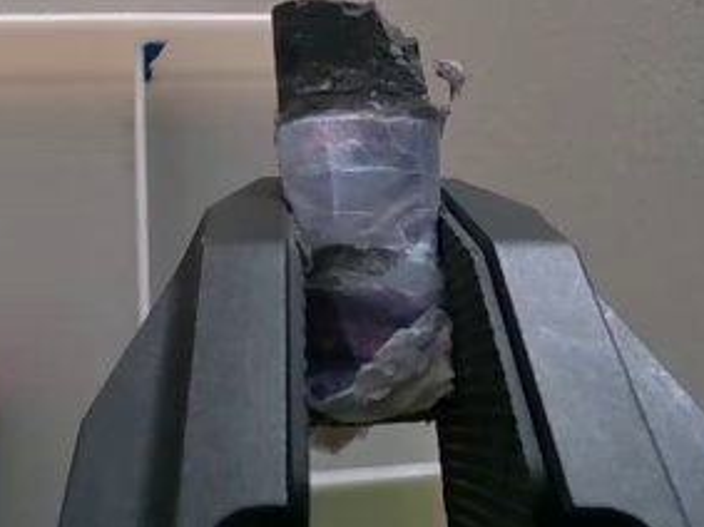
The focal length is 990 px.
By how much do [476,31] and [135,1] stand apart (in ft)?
0.203

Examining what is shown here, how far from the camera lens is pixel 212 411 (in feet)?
0.218

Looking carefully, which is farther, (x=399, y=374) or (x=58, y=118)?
(x=58, y=118)

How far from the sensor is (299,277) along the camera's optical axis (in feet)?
0.257

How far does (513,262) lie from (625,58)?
0.377 ft

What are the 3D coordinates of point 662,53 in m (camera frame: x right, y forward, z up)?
(0.058, 0.184, 0.039)

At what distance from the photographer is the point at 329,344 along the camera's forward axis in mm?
84

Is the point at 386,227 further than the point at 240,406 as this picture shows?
Yes

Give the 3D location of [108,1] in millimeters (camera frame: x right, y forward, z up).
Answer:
(-42, 164, 45)

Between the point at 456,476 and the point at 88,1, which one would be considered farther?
the point at 88,1

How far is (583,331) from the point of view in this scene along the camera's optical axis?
74 millimetres

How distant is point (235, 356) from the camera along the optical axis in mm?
70

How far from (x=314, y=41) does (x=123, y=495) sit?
53 millimetres

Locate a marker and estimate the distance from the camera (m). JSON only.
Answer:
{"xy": [354, 224], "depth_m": 0.087}

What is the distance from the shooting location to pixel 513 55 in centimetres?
17.8

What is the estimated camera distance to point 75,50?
0.511 ft

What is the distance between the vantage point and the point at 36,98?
0.156 meters
